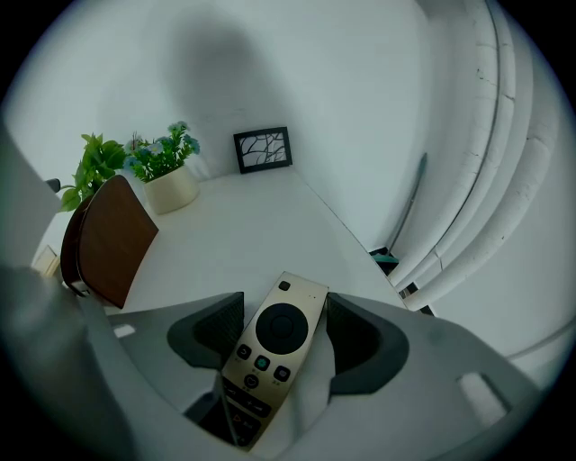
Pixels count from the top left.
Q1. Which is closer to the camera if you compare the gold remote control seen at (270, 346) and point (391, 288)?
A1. Looks like the gold remote control seen at (270, 346).

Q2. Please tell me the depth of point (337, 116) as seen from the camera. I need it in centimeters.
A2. Close to 34.1 centimeters.

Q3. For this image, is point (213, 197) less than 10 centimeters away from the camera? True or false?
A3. false

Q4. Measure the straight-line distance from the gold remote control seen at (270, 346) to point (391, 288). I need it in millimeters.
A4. Around 119 millimeters, point to point.

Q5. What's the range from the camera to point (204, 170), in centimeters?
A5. About 36.0 centimeters.

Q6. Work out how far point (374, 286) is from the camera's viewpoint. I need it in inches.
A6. Point (374, 286) sits about 4.3 inches away.

